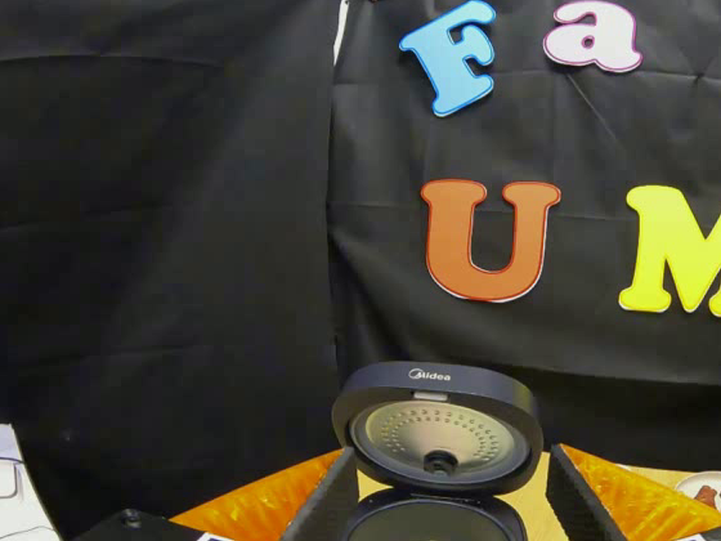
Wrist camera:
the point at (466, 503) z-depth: 41.2 centimetres
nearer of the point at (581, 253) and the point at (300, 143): The point at (581, 253)
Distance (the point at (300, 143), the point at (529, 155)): 53.2 centimetres
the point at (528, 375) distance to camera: 78.8 centimetres
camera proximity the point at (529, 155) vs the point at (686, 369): The point at (686, 369)
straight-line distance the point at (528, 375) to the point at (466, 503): 45.0 centimetres
